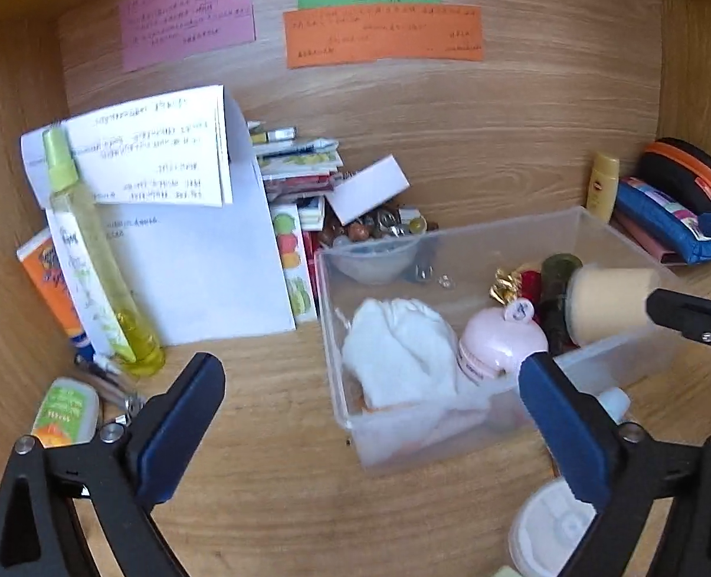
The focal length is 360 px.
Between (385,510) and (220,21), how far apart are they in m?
0.42

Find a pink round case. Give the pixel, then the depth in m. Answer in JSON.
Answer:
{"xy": [503, 345], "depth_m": 0.217}

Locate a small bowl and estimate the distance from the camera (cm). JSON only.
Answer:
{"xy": [373, 259], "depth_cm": 29.2}

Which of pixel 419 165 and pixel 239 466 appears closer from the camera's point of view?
pixel 239 466

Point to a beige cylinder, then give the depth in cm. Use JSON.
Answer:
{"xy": [612, 303], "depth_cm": 20.5}

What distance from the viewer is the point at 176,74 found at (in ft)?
0.94

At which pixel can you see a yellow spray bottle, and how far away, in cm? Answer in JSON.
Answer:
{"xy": [96, 256], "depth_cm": 22.2}

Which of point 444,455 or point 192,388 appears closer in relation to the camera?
point 192,388

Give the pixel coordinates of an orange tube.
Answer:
(52, 286)

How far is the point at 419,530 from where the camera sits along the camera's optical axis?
0.17 metres

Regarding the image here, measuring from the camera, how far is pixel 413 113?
0.34 metres

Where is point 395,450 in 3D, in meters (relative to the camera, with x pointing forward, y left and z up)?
(0.182, -0.021, -0.088)

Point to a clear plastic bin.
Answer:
(598, 356)

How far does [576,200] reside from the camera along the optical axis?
427 millimetres

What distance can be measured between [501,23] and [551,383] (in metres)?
0.39

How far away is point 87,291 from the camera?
0.23 metres

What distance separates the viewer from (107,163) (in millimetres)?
192

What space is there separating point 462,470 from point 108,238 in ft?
1.04

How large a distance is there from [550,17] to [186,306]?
49.3cm

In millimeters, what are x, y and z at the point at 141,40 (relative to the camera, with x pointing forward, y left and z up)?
(255, 223, 243)

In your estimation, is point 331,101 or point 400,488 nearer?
point 400,488

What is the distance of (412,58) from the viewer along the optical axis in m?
0.31

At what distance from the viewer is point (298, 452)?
219mm
